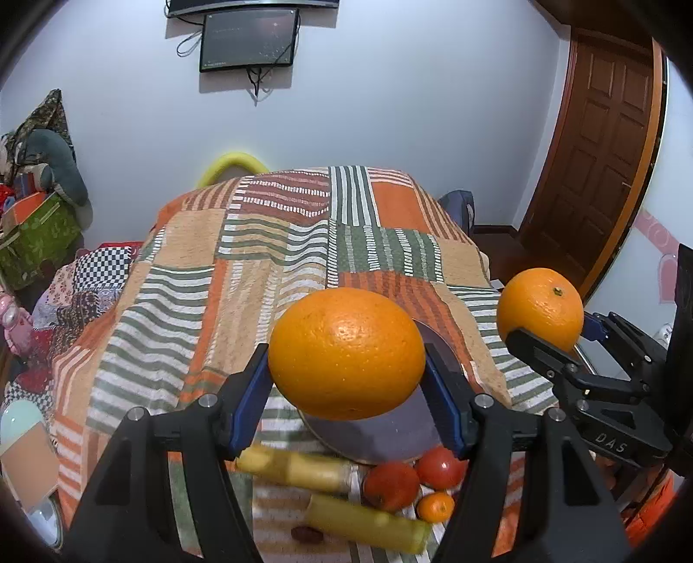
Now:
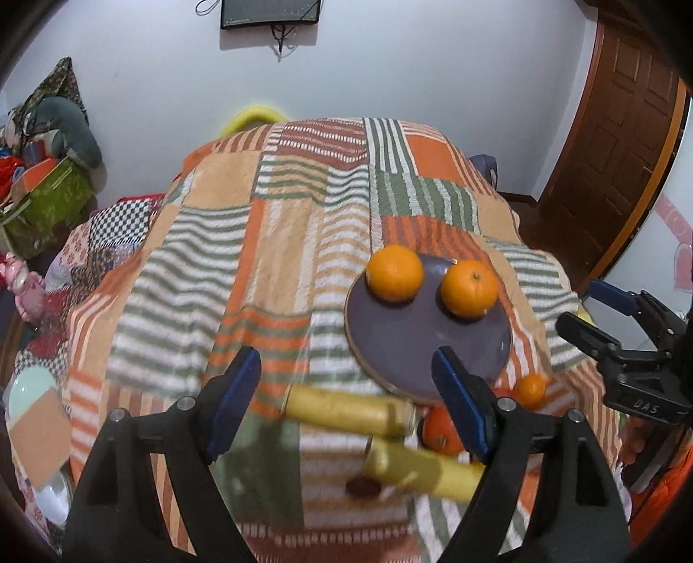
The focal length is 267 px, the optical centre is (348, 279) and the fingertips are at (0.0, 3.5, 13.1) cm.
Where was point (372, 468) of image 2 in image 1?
[314, 519]
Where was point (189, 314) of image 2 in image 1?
[156, 372]
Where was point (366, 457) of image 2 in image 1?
[309, 509]
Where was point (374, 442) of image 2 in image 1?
[315, 497]
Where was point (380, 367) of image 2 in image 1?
[324, 428]
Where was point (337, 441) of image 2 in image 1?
[285, 493]
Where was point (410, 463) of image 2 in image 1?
[349, 516]
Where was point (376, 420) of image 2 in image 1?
[319, 476]
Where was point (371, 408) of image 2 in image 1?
[315, 465]
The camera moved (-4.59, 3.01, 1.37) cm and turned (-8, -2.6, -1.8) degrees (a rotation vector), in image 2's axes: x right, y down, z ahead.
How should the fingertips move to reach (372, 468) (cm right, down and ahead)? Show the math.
Same point in image 1: (314, 519)
Lens distortion: too large to triangulate
Depth ≈ 16.3 cm
Right of the camera ≈ 1.8 cm
Down from the camera ≈ 14.2 cm
From the fingertips = (right, down, depth) − fingertips = (1.8, 14.2, 16.3) − (0.0, 3.5, 13.1) = (1.8, 10.7, 3.2) cm
Between the fingers? no
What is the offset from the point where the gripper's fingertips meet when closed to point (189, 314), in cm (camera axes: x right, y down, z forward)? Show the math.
Same point in image 1: (156, 372)
Lens distortion: too large to triangulate
Depth ≈ 24.9 cm
Right of the camera ≈ -17.1 cm
Down from the camera ≈ 3.8 cm
From the fingertips = (right, down, depth) − fingertips = (-17.1, 3.8, 24.9) − (0.0, 3.5, 13.1) = (-17.1, 0.3, 11.8) cm
Between the fingers? no
